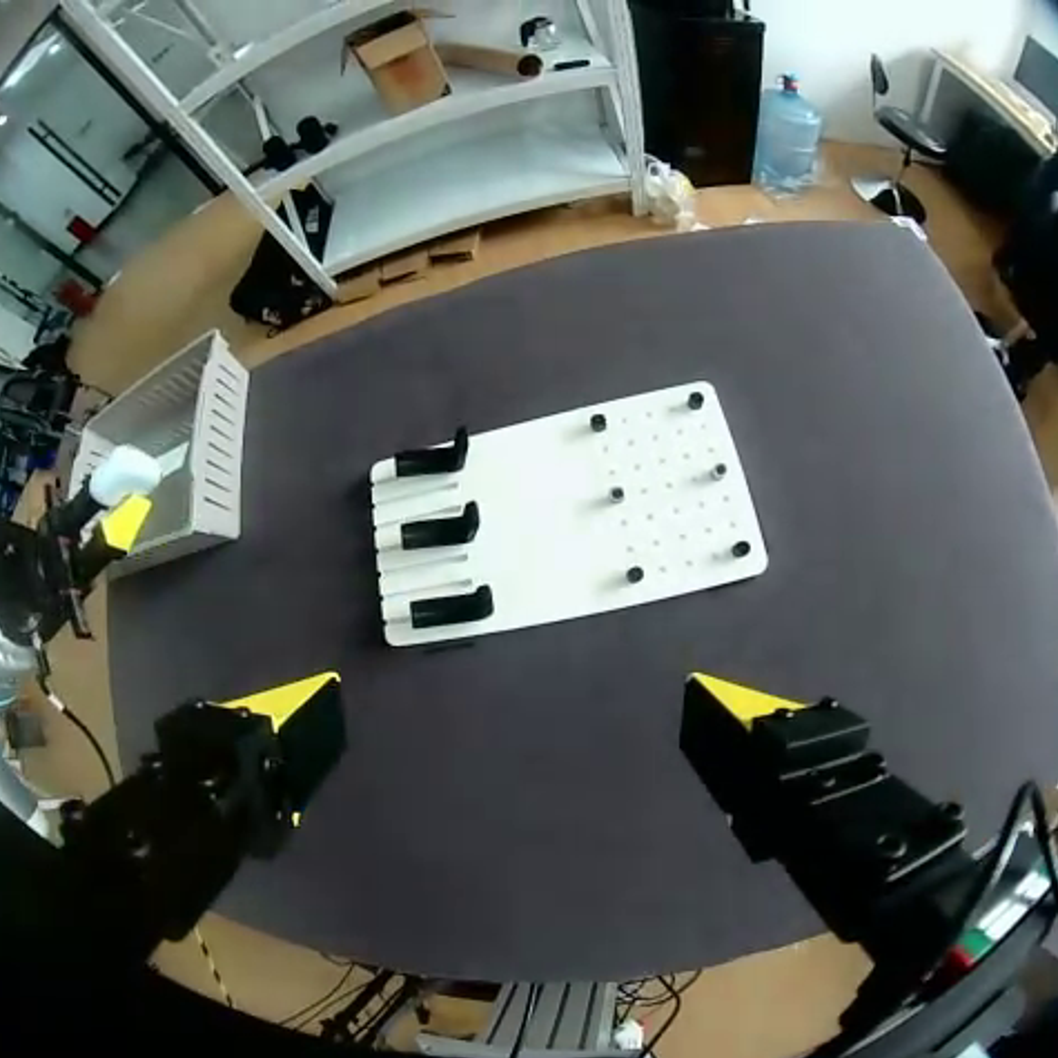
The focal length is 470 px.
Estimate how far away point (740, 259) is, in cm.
38.3
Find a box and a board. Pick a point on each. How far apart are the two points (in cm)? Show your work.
Box: at (199, 444), depth ≈ 37.4 cm
Board: at (655, 479), depth ≈ 34.3 cm
Difference in the image plane ≈ 41.7 cm
Depth difference = 37.4 - 34.3 = 3.1 cm
Straight-line distance = √(difference in the image plane² + depth difference²) = √(41.7² + 3.1²) = 41.8 cm
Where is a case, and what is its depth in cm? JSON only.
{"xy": [123, 471], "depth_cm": 21.6}
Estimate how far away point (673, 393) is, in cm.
35.6
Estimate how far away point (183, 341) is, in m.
1.756
